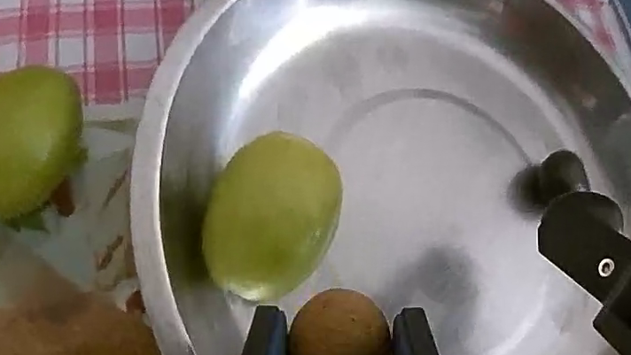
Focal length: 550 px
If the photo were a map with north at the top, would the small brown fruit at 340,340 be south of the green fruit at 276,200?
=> yes
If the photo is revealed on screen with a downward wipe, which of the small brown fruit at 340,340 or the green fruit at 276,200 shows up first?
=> the green fruit
